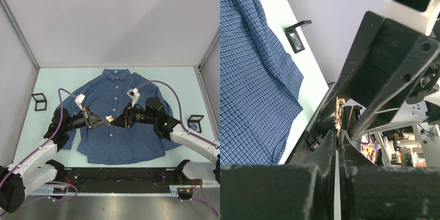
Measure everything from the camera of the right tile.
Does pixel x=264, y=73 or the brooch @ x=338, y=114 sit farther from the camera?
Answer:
Pixel x=264, y=73.
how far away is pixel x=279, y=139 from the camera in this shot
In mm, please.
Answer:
415 mm.
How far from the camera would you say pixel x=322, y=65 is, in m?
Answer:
0.812 m.
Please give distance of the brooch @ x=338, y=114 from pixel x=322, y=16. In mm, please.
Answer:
668 mm.
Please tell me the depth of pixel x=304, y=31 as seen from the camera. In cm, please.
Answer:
74.6 cm.
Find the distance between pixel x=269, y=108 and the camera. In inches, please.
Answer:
16.3 in.
